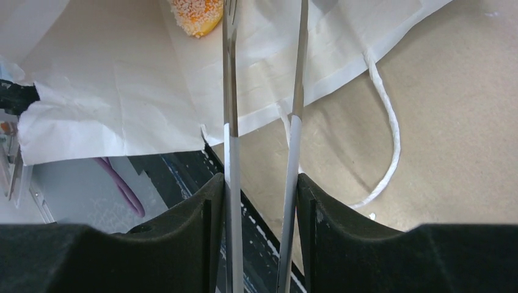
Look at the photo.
* **the donut depth:** 25.4 cm
* **lateral correction for the donut:** Left
